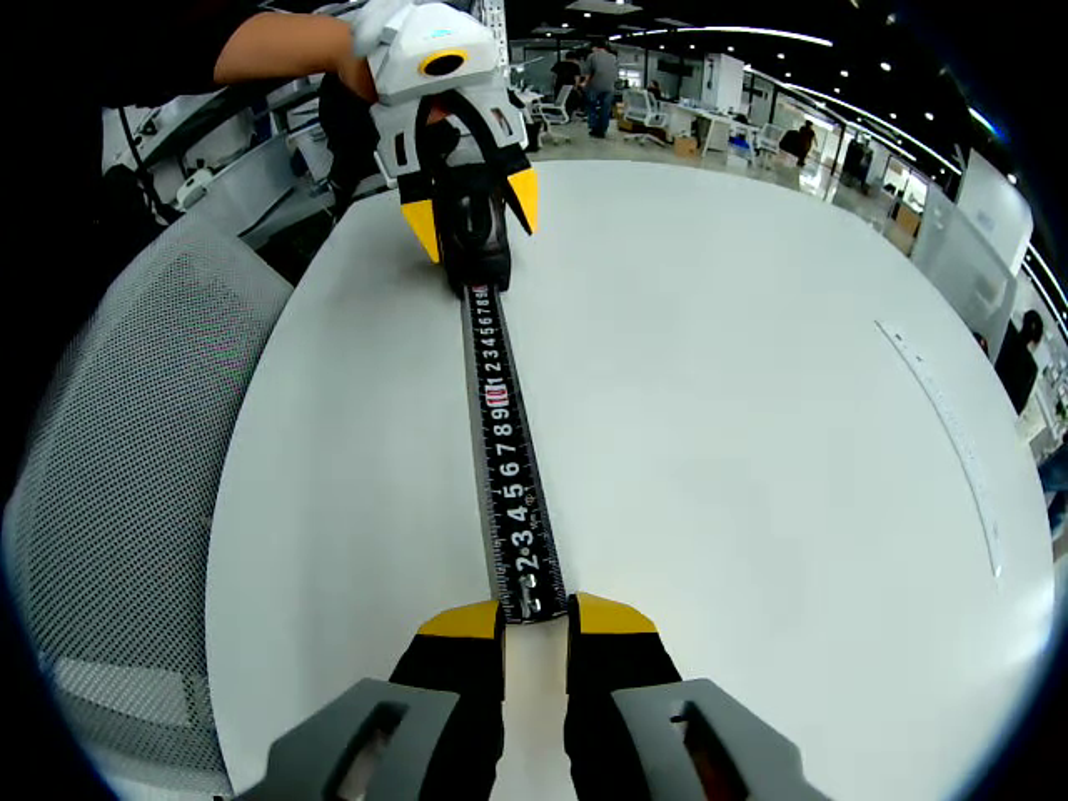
[request] Quick one: is the tape measure at (521, 549) under 0.42 inches wide? Return a boolean.
[reply] False
